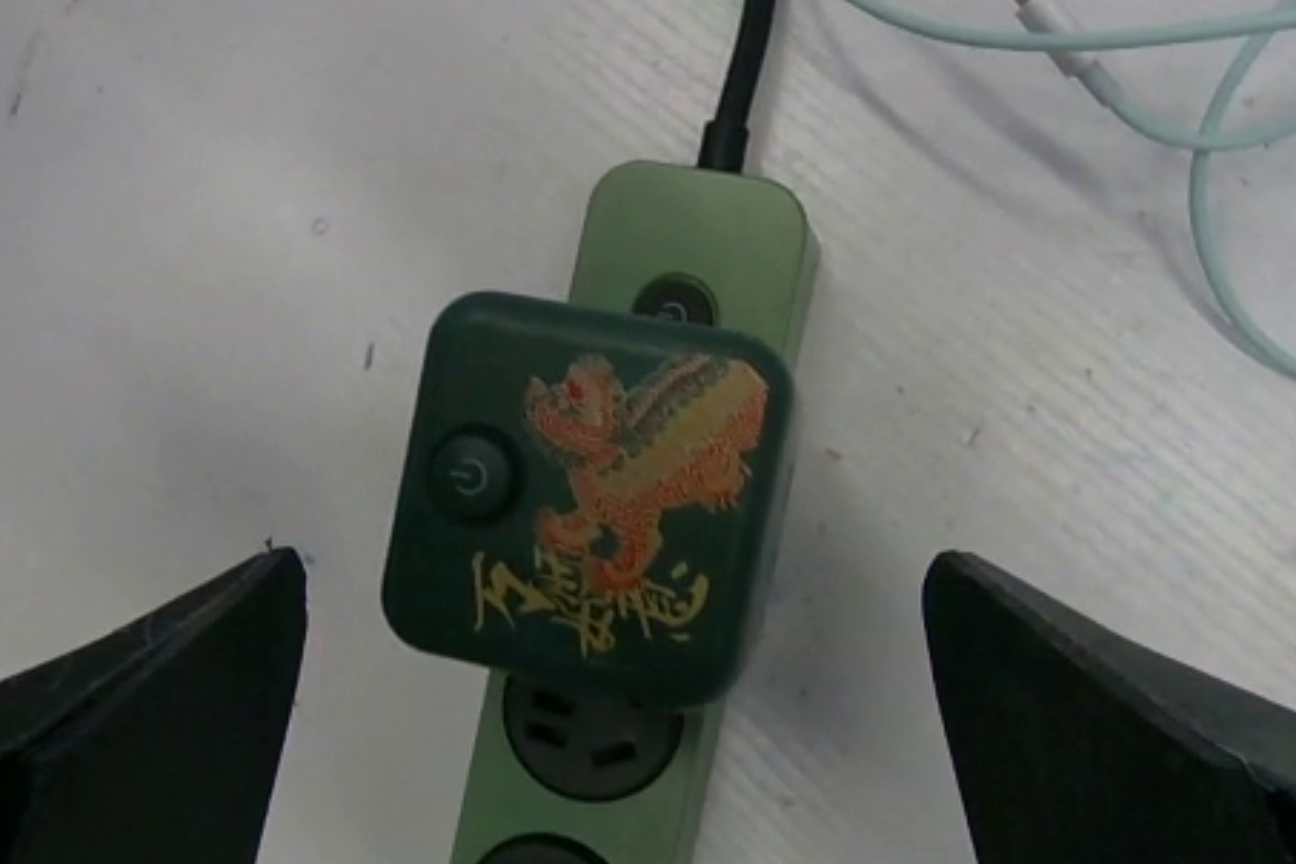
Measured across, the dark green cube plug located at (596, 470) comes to 0.06 meters.
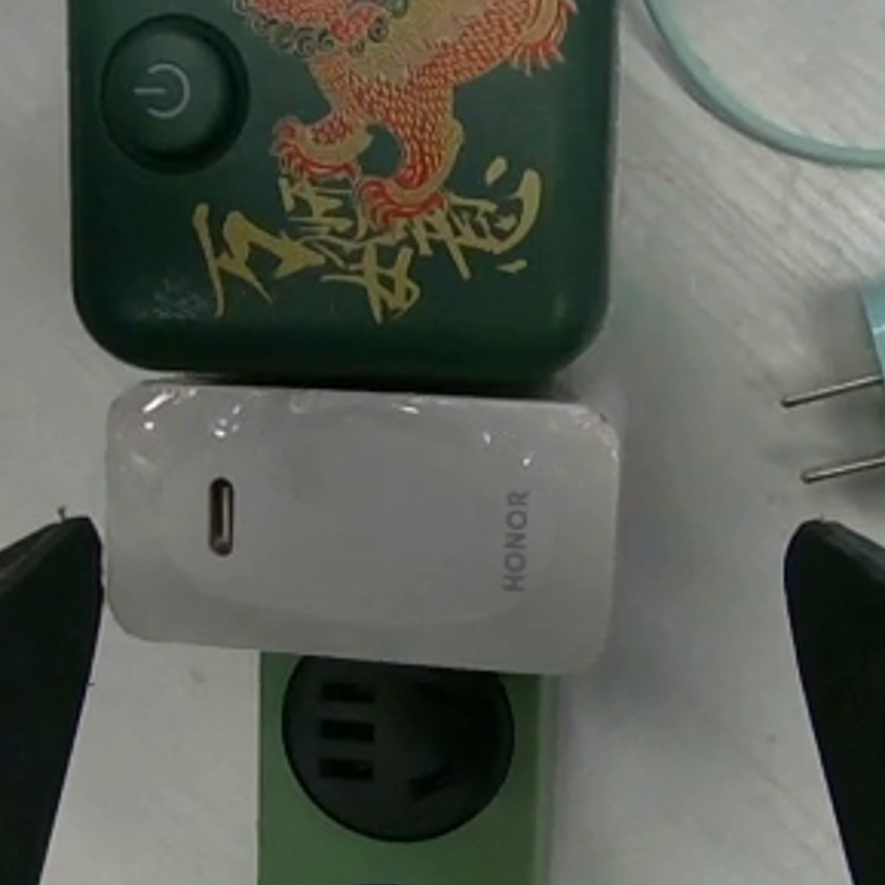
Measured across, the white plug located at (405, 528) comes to 0.03 meters.
